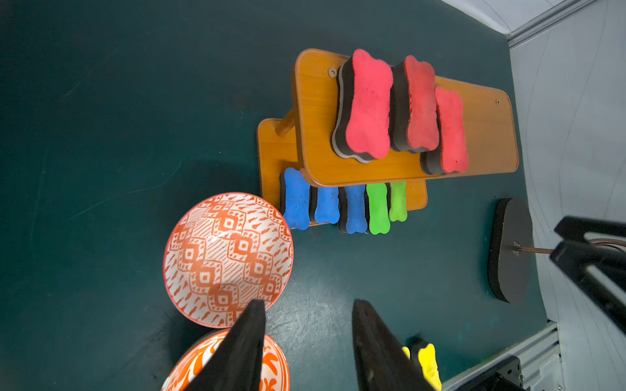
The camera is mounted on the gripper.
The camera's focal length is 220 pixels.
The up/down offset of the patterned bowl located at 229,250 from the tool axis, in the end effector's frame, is 7.9 cm down.
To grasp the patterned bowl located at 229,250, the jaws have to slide left.
